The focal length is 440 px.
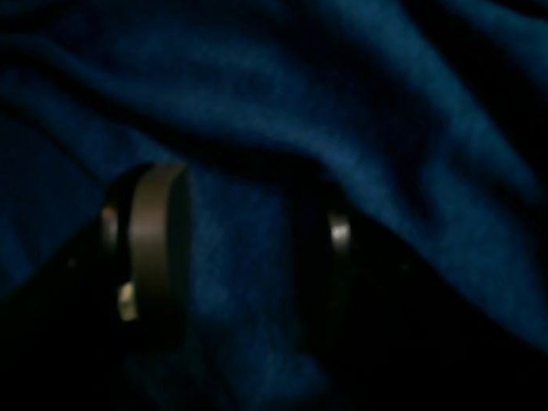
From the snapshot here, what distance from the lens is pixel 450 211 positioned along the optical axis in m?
0.102

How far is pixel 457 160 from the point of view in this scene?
0.336 feet

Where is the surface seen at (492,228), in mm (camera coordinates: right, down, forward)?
(48, 5, 100)

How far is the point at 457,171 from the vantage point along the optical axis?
102mm

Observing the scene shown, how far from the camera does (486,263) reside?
0.099 meters

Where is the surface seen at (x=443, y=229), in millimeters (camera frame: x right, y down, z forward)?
(38, 6, 102)

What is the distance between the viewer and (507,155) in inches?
3.90

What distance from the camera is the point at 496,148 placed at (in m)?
0.100

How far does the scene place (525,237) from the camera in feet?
0.321

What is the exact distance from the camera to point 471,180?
0.101m

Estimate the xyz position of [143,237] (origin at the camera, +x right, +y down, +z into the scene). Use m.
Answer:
(-0.025, 0.006, 0.082)

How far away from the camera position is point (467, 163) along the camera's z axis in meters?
0.102
